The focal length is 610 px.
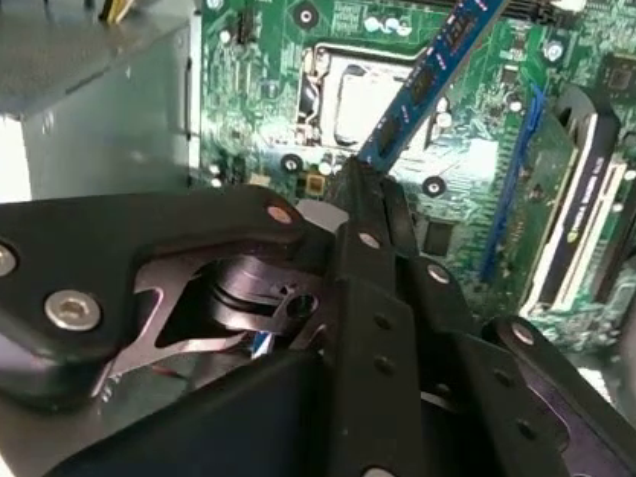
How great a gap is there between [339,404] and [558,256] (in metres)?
0.196

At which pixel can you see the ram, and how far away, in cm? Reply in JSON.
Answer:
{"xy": [461, 31], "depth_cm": 16.7}

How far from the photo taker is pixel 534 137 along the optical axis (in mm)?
274

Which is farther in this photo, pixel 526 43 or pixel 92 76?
pixel 526 43

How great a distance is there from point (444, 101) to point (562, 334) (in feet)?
0.514

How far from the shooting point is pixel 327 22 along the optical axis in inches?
11.01

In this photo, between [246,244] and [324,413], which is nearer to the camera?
[324,413]

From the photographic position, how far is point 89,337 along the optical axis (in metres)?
0.073

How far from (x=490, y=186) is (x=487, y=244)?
33mm

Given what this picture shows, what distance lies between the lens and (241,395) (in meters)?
0.078

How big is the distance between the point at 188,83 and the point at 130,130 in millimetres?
71

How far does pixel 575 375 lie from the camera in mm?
118

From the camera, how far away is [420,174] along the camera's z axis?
0.311 metres

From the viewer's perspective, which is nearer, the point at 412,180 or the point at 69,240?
the point at 69,240

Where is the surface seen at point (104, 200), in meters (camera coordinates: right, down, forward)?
(-0.034, -0.006, 0.097)

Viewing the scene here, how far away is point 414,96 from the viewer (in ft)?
0.562

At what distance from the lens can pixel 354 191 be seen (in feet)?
0.490

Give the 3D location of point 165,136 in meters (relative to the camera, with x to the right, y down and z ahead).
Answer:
(-0.073, -0.049, 0.292)
